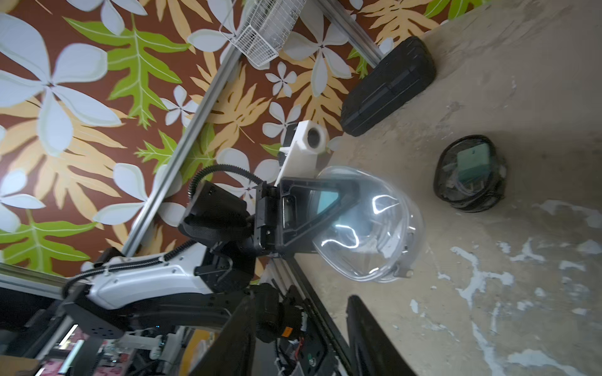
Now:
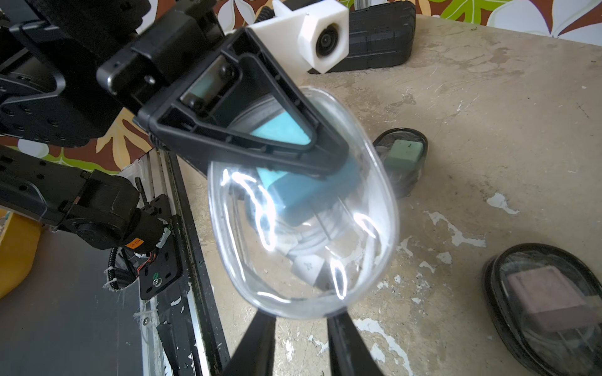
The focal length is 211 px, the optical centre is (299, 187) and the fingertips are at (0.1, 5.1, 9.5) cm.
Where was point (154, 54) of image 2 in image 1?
[264, 221]
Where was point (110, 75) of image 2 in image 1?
[259, 242]
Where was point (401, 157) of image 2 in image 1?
[472, 166]
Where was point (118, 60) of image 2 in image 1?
[256, 235]
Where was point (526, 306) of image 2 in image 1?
out of view
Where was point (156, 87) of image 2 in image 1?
[272, 232]
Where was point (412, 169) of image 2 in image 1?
[489, 172]
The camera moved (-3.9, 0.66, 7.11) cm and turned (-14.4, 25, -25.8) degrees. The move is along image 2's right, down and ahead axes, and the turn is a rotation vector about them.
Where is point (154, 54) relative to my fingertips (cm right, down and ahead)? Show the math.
Same point in image 1: (264, 221)
Lens distortion: small, but non-square pixels can throw off triangulation
Depth by eye ≈ 8.7 cm
Right of the camera ≈ -6.0 cm
Down from the camera ≈ -5.1 cm
From the fingertips = (right, down, depth) − fingertips = (-6.0, -5.1, 8.7) − (0.1, 5.1, 9.5) = (-6.1, -10.2, -0.8) cm
Between the fingers? no
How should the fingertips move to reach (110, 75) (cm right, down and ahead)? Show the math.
Same point in image 1: (259, 242)
Lens distortion: small, but non-square pixels can throw off triangulation
Depth by eye ≈ 8.5 cm
Right of the camera ≈ -7.6 cm
Down from the camera ≈ -4.2 cm
From the fingertips = (right, down, depth) − fingertips = (-7.6, -4.2, 8.5) − (0.1, 5.1, 9.5) = (-7.7, -9.3, -1.0) cm
Between the fingers? no
